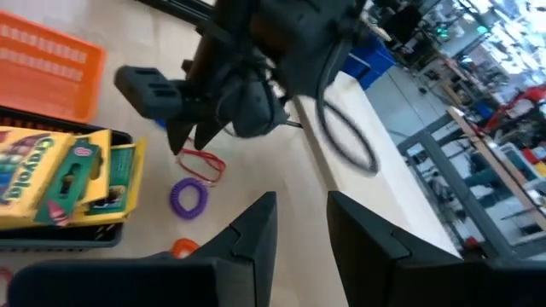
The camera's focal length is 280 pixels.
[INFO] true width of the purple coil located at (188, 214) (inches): 1.7
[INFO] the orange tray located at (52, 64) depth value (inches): 11.8
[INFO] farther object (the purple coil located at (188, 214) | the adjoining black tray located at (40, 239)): purple coil
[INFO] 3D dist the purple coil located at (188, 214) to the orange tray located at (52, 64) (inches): 8.8
